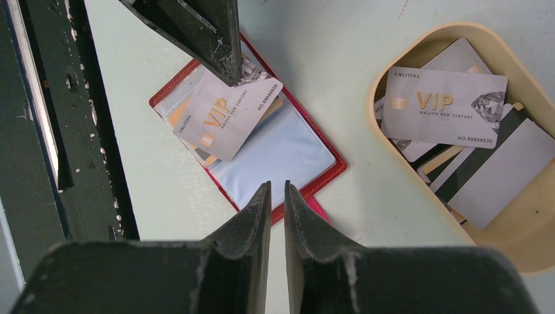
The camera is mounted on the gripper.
<question>Viewed in portrait after an anticlockwise quarter-turn, does the beige oval tray at (519, 232) lie toward the bottom or top?</question>
<answer>top</answer>
<question>Which way should the beige oval tray at (519, 232) slide to reach the nearer side edge of the photo, right or left?</question>
<answer>right</answer>
